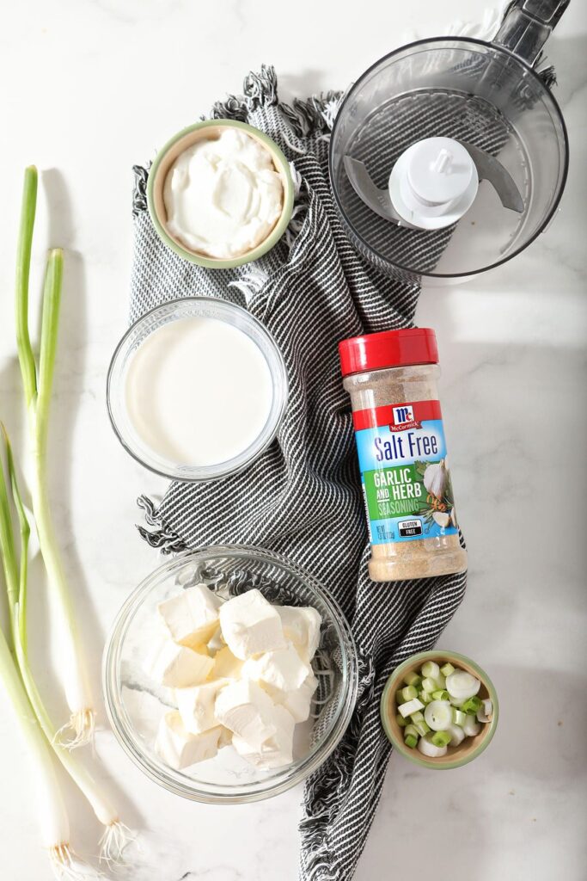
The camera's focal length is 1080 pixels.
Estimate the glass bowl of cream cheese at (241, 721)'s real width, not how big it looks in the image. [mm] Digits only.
144
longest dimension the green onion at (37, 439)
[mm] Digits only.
335
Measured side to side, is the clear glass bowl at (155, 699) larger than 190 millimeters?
No.
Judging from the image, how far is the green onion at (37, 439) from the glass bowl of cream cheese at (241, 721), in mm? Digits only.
202
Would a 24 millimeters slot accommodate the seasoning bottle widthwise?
No.
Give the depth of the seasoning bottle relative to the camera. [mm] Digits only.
582
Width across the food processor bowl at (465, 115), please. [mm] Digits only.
137
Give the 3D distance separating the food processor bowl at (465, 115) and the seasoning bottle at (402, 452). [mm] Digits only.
208
